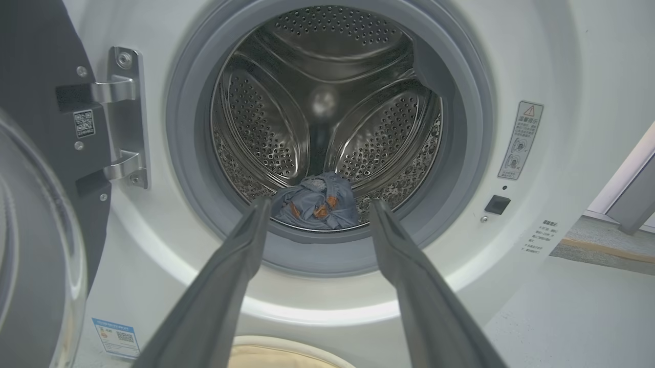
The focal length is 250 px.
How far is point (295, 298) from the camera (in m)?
0.371
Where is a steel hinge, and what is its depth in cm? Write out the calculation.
Position in the image: (116, 92)
Endpoints: (114, 46), (122, 179)
Span in the image = sqrt((122 - 114)^2 + (179 - 46)^2) = 133 px
Actual span ≈ 11.7 cm
Distance from the camera = focal length * actual span / span in the image = 250 * 11.7 / 133 = 22.0 cm
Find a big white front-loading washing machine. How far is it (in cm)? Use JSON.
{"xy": [469, 104], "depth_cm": 22.6}
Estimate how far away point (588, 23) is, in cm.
17.9
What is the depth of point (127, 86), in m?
0.211
